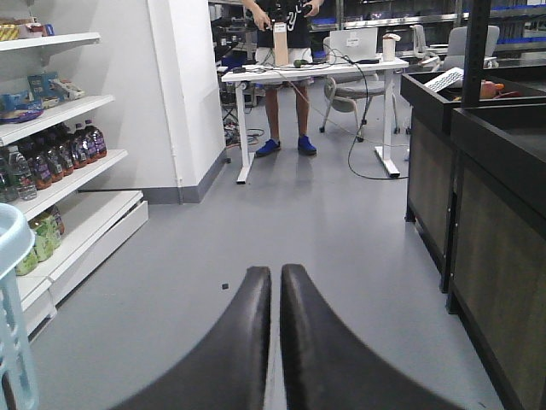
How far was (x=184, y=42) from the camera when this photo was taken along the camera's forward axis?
254.6cm

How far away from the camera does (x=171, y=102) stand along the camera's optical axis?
8.211 ft

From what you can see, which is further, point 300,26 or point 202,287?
point 300,26

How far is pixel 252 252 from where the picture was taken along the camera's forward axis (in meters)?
2.069

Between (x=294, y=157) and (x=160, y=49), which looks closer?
(x=160, y=49)

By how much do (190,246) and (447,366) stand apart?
1.201 meters

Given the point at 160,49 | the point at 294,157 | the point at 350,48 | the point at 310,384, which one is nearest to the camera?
the point at 310,384

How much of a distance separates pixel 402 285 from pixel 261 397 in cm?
179.2

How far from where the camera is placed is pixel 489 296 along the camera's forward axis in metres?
1.183

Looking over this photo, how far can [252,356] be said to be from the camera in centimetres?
7.5

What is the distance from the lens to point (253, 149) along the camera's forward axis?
3.782 m

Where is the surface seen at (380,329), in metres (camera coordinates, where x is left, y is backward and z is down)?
(-0.387, -1.501, 0.485)

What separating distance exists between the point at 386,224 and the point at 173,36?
1.557m

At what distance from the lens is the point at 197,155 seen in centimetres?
272.4

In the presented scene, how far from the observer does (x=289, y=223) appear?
7.683 feet

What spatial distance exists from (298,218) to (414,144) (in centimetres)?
74.3

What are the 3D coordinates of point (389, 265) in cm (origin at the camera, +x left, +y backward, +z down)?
(-52.5, -188.1, 32.6)

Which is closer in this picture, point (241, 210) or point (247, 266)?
point (247, 266)

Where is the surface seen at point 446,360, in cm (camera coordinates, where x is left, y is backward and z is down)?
(-55.4, -134.5, 53.4)

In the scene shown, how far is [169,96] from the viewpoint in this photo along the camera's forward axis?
2492 mm

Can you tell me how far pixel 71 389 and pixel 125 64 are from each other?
1.778 metres

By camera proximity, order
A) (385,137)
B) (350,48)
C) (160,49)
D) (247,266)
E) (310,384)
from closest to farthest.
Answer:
(310,384), (247,266), (160,49), (350,48), (385,137)

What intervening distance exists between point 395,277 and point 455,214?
1.453 ft
